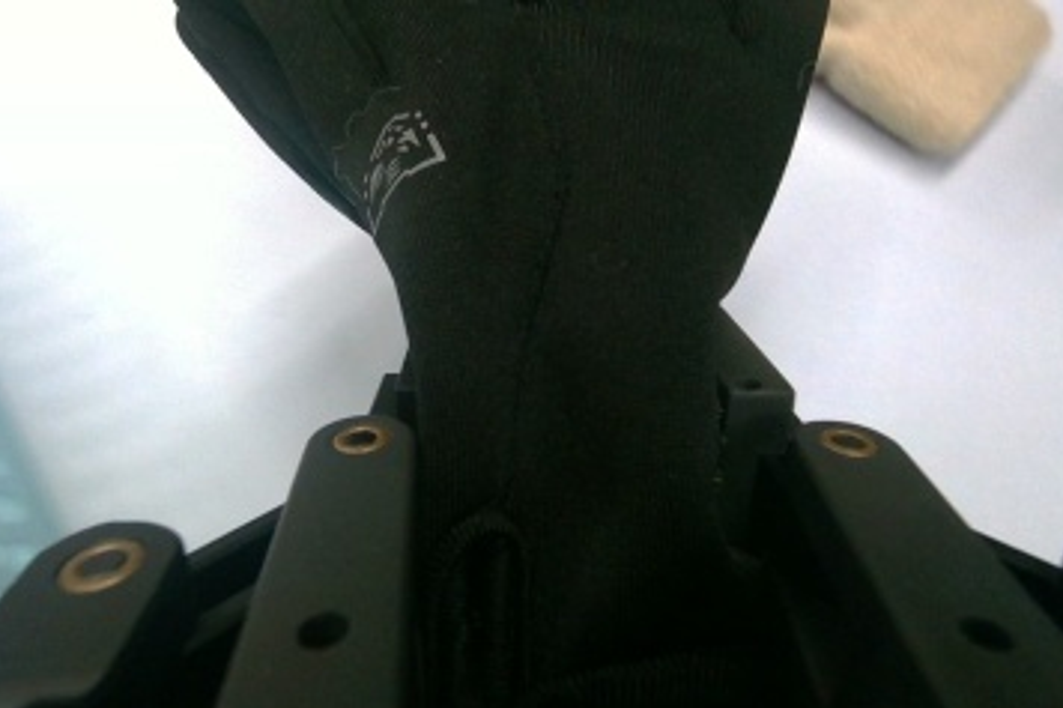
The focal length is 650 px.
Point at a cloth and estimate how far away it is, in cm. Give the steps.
Location: (927, 61)
Opposite edges: (825, 77), (1019, 77)
Size in the image = 1019 - 825 = 194 px
Physical size ≈ 6.4 cm
Distance from the camera = focal length * physical size / size in the image = 650 * 6.4 / 194 = 21.4 cm
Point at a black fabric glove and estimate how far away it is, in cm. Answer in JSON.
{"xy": [550, 141], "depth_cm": 8.4}
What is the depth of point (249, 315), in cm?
21.0
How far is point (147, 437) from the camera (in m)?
0.196
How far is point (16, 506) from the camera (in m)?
0.172
